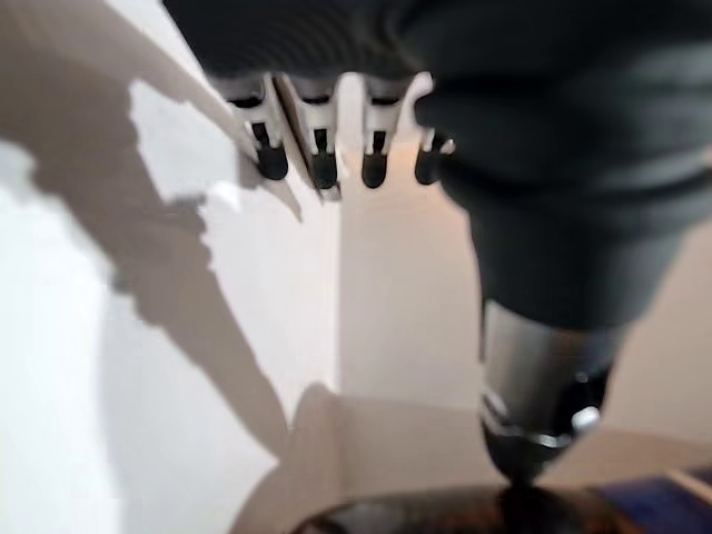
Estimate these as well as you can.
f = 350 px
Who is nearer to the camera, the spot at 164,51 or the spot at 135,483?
The spot at 135,483
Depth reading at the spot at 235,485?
11.7 cm
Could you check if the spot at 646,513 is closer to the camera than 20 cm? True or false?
True
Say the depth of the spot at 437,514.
9.1 cm
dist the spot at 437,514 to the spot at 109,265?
10.4 cm
